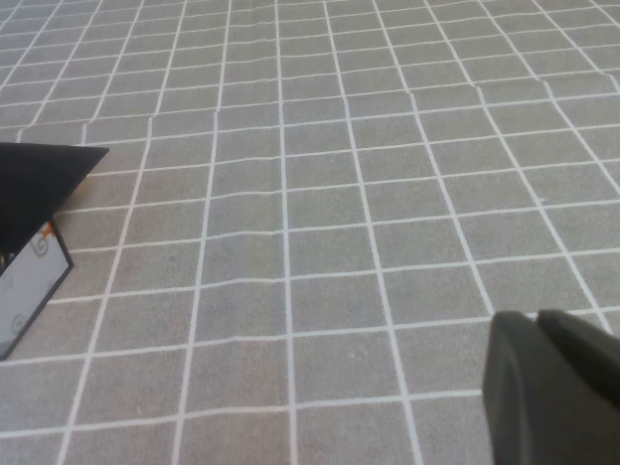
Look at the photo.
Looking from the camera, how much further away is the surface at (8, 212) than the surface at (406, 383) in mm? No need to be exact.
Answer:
54
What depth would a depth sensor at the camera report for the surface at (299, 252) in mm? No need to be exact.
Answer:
335
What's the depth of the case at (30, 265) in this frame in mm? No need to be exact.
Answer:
304
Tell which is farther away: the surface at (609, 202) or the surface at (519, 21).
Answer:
surface at (519, 21)
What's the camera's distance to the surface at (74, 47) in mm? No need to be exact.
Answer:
574
